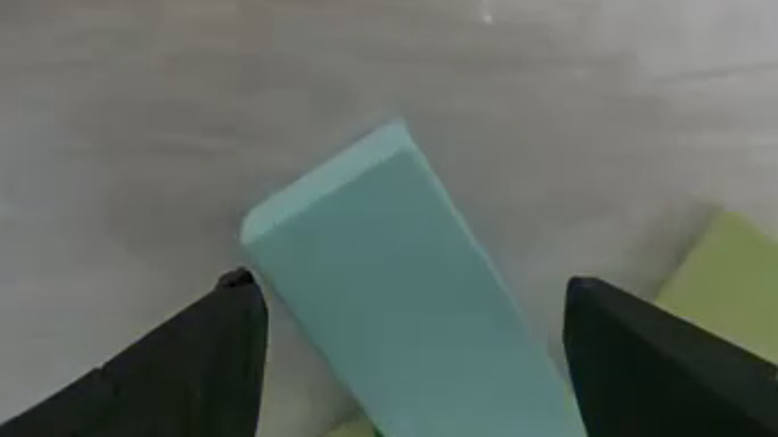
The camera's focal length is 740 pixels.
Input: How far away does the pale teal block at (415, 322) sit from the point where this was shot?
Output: around 0.109 m
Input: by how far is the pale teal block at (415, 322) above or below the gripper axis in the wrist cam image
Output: 0.002 m down
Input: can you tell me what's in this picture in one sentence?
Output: a pale teal rectangular block lies on a greyish surface between two dark gripper fingers, with a yellow-green object partly in view on the right.
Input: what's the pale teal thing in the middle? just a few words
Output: a rectangular block
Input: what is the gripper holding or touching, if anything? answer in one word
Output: nothing
